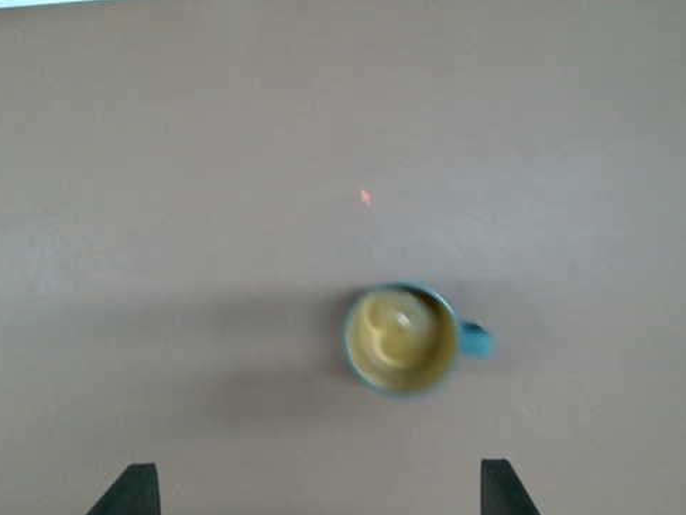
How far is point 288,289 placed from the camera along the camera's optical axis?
1.605 ft

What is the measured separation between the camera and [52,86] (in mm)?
518

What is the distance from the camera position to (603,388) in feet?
1.503

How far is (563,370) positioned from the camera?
0.462m

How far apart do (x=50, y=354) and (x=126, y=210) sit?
6.02 inches

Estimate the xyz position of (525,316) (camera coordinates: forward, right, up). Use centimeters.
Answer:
(46.7, 15.8, -5.1)

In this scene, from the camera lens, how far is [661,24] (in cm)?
46.1

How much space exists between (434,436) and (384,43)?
35.0 cm

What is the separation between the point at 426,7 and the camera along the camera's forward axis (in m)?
0.483

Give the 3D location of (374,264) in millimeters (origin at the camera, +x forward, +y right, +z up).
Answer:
(482, 28, -6)

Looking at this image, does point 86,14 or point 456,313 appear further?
point 86,14

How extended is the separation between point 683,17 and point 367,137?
0.287 metres

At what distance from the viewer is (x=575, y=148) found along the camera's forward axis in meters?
0.466

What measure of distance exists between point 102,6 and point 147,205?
0.191m

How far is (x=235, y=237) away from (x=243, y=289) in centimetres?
4.8

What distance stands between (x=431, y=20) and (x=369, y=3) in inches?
2.26

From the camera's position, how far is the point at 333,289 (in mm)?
485

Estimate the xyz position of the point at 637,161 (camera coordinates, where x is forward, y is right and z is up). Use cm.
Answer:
(46.0, 25.1, 8.2)

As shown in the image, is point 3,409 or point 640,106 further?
point 3,409

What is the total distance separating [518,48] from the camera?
0.473 m
